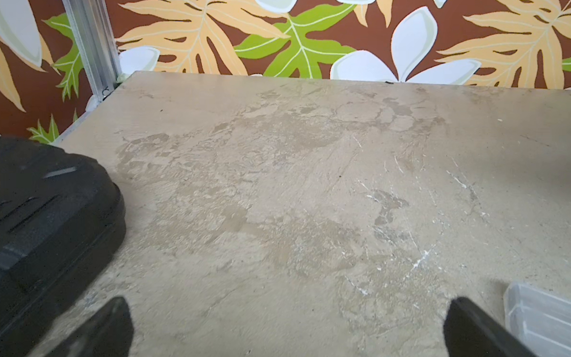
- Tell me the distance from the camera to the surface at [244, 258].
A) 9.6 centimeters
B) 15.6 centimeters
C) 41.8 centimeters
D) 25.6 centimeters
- D
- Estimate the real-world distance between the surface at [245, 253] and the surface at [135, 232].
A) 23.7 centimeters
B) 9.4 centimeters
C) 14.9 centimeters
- B
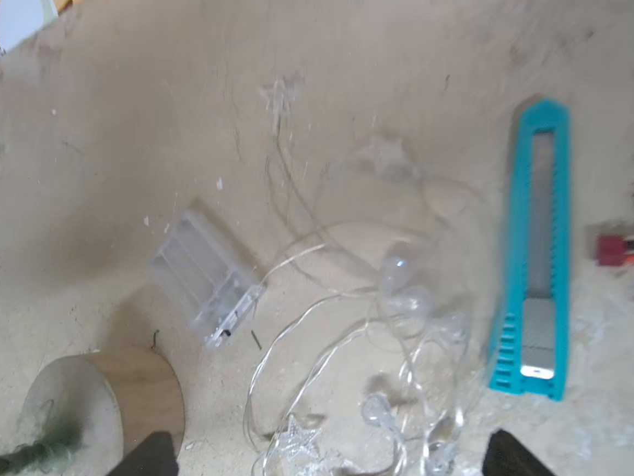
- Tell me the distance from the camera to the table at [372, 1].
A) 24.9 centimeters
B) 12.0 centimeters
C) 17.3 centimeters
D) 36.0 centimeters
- A
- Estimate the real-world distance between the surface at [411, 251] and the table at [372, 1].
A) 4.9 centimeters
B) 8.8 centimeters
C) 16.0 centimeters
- C
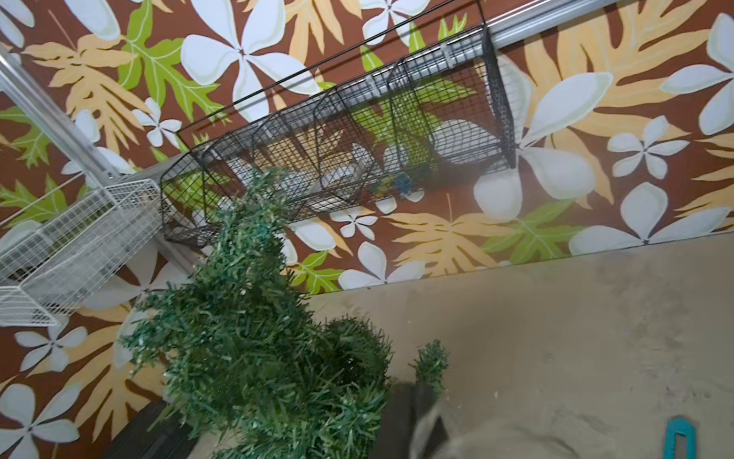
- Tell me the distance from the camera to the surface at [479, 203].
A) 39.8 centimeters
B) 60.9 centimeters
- B
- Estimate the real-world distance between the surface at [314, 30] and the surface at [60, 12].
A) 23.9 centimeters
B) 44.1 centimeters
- B
